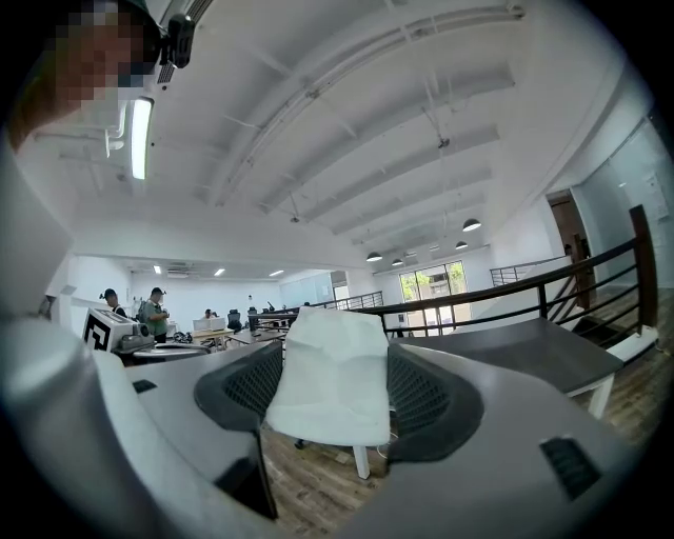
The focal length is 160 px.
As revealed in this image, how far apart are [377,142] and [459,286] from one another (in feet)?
23.368

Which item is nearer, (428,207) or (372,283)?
(428,207)

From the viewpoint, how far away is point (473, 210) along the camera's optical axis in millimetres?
4944

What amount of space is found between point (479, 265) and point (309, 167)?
315.93 inches

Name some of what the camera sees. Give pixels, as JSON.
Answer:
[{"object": "tissue", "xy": [332, 374]}]

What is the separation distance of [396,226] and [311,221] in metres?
3.570

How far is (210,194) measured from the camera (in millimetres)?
2678

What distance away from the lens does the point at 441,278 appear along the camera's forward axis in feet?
22.568

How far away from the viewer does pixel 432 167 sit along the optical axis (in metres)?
3.308

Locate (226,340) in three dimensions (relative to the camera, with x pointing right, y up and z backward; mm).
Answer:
(-3878, -2529, -4691)

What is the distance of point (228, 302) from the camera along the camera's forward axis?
21.823ft

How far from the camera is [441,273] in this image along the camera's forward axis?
6894mm

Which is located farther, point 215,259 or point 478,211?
point 478,211

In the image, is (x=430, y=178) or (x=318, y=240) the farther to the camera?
(x=318, y=240)

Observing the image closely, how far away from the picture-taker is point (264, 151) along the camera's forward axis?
2.057 m

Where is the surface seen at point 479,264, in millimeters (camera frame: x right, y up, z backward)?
(6604, 190, -5948)

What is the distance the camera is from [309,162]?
2872 millimetres

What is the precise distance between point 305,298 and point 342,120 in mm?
6274
